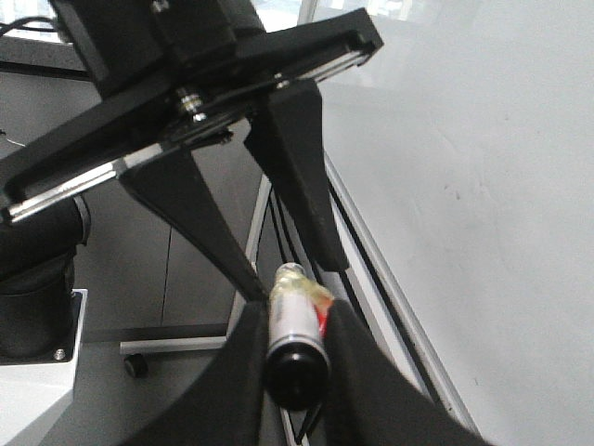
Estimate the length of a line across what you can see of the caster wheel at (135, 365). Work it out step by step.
Physical size ~ 6.0 cm
Edges: (135, 354), (135, 377)
Apparent size = 377 - 354 = 23 px
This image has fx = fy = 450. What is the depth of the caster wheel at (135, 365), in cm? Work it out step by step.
Distance from the camera = focal length * physical size / apparent size = 450 * 6.0 / 23 = 117.4 cm
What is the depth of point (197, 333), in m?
1.260
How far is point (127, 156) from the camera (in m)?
0.141
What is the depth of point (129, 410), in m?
1.163
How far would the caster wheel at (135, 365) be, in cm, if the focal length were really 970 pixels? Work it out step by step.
Distance from the camera = focal length * physical size / apparent size = 970 * 6.0 / 23 = 253.0 cm
